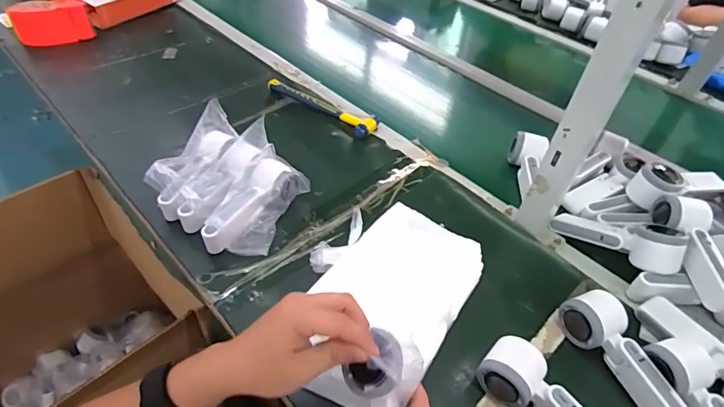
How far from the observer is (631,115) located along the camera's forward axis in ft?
3.532

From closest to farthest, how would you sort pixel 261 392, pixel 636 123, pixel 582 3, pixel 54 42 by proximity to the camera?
1. pixel 261 392
2. pixel 54 42
3. pixel 636 123
4. pixel 582 3

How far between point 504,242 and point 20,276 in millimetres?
903

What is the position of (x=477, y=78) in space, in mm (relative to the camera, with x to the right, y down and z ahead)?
(269, -292, 1017)

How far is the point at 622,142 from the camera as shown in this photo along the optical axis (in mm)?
752

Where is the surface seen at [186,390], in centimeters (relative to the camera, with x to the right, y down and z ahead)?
(-13.8, 14.7, 34.1)

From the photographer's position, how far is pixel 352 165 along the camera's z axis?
73.3cm

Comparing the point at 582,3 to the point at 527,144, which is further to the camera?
the point at 582,3

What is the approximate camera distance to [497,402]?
0.477 m

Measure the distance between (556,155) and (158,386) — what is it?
0.502 m

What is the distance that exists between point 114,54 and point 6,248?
0.455 metres

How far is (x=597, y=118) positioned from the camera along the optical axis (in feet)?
1.698

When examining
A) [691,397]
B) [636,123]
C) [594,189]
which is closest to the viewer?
[691,397]

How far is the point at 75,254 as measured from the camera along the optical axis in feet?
3.051

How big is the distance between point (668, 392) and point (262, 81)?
2.667 feet

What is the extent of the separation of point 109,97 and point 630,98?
116.7 centimetres

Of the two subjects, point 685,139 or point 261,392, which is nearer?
point 261,392

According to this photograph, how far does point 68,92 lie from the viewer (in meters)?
0.819

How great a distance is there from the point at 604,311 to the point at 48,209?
3.043ft

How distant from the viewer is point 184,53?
3.192ft

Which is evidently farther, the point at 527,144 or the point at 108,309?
the point at 108,309

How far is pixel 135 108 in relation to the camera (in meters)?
0.808

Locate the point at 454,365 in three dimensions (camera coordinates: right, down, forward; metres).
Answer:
(0.108, 0.189, 0.505)
